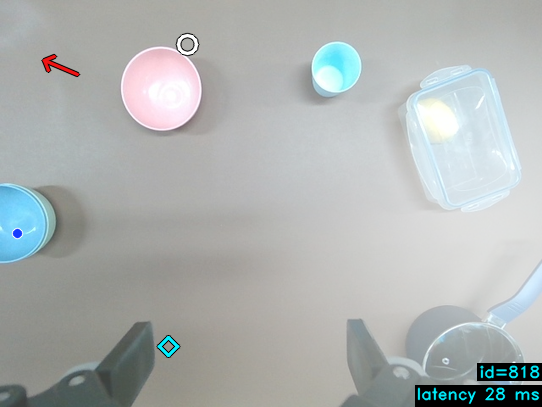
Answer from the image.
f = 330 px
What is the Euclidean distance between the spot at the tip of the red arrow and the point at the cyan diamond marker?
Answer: Best guess: 58.5 centimetres.
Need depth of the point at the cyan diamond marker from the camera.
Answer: Its depth is about 64.7 centimetres.
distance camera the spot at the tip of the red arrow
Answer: It's 59.2 centimetres away.
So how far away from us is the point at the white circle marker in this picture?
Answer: 58.5 centimetres from the camera.
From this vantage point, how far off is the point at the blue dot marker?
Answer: Its depth is about 60.4 centimetres.
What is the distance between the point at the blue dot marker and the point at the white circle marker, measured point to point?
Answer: I'd say 47.0 centimetres.
